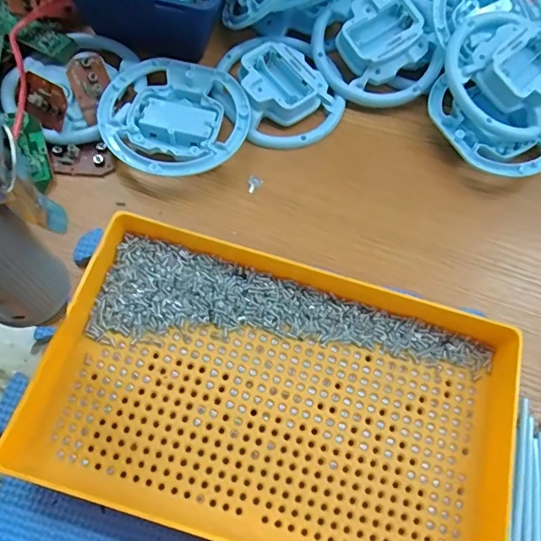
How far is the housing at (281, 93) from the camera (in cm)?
37.3
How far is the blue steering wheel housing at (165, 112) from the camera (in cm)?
35.4
